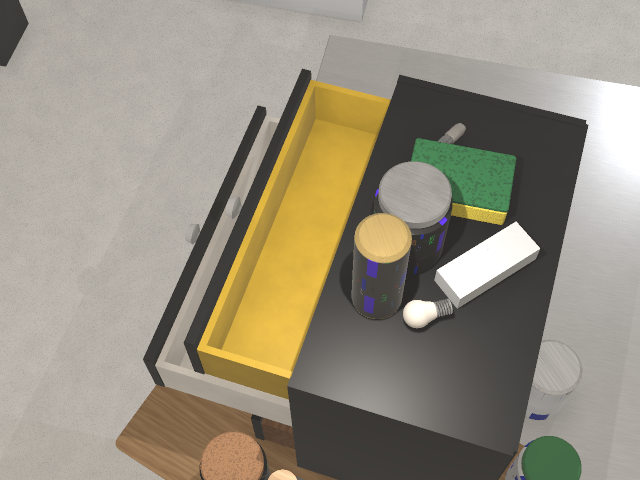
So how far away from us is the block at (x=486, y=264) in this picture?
0.91 m
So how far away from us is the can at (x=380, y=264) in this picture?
0.79 m
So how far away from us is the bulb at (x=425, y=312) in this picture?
0.88 m
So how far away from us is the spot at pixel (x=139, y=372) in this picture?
1.96 m
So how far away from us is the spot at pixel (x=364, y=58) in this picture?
1.48 m
